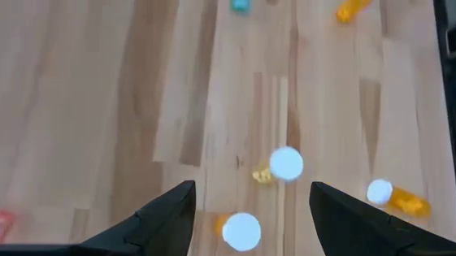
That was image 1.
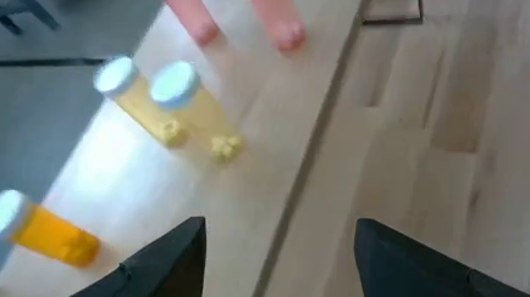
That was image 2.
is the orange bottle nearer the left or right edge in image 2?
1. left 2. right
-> 1
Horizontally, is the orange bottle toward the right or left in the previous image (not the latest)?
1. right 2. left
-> 1
